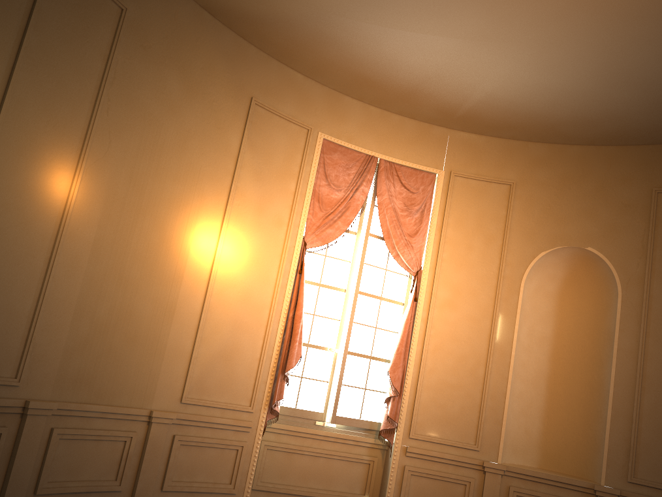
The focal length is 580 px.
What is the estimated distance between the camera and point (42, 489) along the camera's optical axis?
3.99 meters

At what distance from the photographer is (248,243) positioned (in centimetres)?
536

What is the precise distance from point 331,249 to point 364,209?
53cm

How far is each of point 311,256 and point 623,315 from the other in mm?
3103

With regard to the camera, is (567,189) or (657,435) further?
(567,189)

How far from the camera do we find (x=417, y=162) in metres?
6.20

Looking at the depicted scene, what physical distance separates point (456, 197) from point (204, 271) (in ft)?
9.07

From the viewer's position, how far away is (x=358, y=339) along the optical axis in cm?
583

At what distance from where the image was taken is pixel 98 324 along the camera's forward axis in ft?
14.3

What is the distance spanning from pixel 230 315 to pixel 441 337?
2.14m

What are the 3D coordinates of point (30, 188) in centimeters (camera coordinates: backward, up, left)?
(-384, 38, 193)

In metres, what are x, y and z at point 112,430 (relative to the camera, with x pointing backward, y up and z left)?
(-4.43, -1.39, 1.66)

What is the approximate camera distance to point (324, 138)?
19.4 ft

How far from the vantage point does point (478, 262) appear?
5.99m

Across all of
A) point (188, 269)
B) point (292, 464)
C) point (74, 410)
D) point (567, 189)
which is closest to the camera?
point (74, 410)

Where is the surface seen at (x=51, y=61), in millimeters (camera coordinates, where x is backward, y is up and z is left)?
(-3917, 1212, 1814)

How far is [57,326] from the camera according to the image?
161 inches

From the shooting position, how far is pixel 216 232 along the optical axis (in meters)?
5.17

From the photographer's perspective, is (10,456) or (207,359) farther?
(207,359)

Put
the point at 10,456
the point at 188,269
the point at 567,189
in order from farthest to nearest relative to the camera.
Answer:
the point at 567,189 → the point at 188,269 → the point at 10,456

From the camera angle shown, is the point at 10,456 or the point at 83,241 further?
the point at 83,241

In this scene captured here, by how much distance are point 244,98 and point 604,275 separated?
3980mm

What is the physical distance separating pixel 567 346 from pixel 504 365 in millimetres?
829
